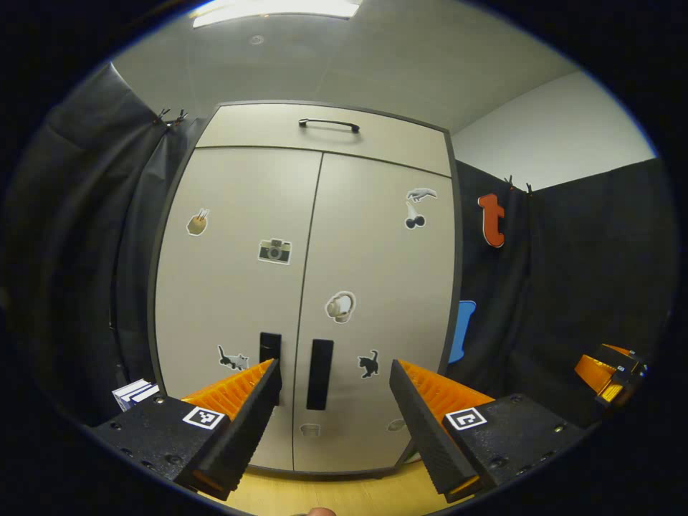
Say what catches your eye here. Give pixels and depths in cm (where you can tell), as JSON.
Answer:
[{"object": "dark vertical handle", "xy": [319, 374], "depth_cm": 30.5}, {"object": "tabletop", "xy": [338, 494]}]

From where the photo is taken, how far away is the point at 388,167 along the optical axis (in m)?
0.364

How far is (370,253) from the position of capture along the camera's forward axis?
342 mm

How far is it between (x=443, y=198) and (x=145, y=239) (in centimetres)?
84.3

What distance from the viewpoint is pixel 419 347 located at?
0.335 m

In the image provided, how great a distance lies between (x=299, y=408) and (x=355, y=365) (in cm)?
13.3

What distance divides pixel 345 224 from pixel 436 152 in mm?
262

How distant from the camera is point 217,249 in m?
0.308

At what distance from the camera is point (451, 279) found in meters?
0.353

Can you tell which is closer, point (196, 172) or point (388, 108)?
point (196, 172)

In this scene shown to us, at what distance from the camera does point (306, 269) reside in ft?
1.069

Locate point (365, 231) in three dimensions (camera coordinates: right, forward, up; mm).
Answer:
(32, 345, 46)

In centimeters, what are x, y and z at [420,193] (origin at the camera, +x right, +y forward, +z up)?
(13.2, 36.5, 12.6)

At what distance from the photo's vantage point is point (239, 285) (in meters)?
0.308

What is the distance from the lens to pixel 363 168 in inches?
14.08

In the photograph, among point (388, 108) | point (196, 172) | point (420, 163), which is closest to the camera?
point (196, 172)

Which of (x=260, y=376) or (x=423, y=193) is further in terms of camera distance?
(x=423, y=193)

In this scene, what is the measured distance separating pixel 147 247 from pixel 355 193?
0.683 meters
